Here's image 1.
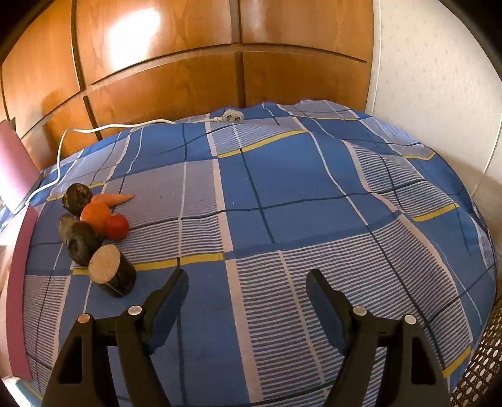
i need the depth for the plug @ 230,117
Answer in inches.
Around 12.2 inches.

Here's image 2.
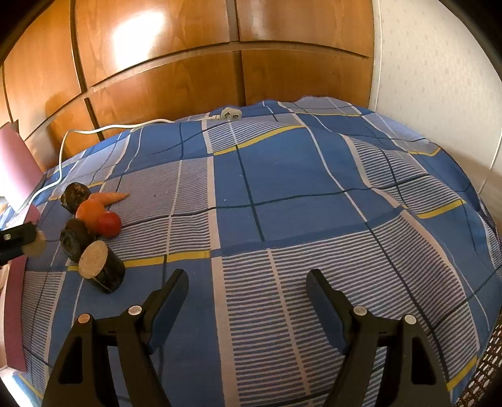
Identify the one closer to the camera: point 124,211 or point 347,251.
Point 347,251.

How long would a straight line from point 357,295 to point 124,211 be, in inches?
Around 9.2 inches.

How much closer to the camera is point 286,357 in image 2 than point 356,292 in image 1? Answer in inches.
1.3 inches.

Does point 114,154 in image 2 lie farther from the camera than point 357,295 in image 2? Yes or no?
Yes.

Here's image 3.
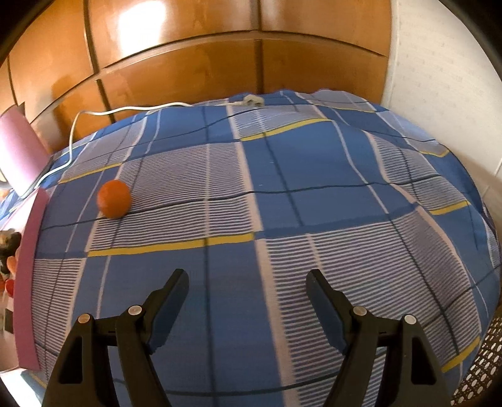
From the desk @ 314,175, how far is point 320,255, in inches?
Around 3.8 inches.

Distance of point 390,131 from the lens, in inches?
Around 10.9 inches.

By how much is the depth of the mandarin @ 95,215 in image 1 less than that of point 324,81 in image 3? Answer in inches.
8.9 inches.

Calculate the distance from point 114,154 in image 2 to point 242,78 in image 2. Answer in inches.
Around 12.8 inches.

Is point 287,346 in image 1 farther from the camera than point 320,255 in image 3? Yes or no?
No.

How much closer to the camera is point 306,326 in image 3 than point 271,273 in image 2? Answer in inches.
1.0 inches.

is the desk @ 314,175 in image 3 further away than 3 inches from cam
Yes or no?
Yes.

